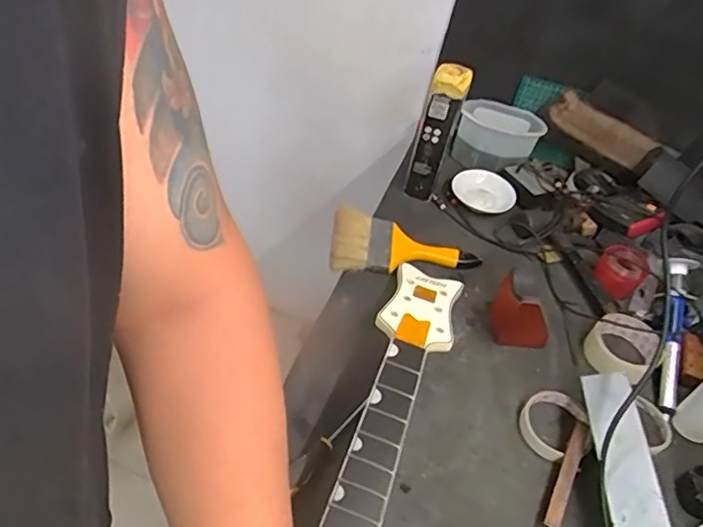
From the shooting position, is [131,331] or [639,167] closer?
[131,331]

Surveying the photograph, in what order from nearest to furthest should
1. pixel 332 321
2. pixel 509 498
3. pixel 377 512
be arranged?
pixel 377 512 → pixel 509 498 → pixel 332 321

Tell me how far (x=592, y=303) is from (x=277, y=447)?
0.614m

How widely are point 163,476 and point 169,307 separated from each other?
0.115 meters

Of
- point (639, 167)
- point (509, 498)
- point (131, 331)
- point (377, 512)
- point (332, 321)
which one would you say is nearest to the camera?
point (131, 331)

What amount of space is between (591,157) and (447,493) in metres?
0.644

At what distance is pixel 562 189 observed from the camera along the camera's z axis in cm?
95.4

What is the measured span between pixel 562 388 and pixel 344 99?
0.675m

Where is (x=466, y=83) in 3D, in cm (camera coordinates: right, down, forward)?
(16.1, -25.2, 80.6)

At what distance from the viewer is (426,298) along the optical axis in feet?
2.484

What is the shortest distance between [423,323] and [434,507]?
0.672 feet

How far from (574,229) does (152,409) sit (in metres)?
0.772

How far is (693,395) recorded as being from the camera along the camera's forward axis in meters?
0.684

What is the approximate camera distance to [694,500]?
635 mm

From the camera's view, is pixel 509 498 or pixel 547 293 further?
pixel 547 293

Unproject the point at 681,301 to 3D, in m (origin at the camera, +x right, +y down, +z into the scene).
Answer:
(0.454, 0.052, 0.804)

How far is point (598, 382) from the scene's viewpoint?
26.95 inches

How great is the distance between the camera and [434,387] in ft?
2.350

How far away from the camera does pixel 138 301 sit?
33.7 cm

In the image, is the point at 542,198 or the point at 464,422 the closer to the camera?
the point at 464,422

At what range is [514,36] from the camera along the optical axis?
0.892 m

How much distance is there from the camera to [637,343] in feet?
2.594

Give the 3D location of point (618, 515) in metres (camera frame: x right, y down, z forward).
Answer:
(0.263, 0.249, 0.572)
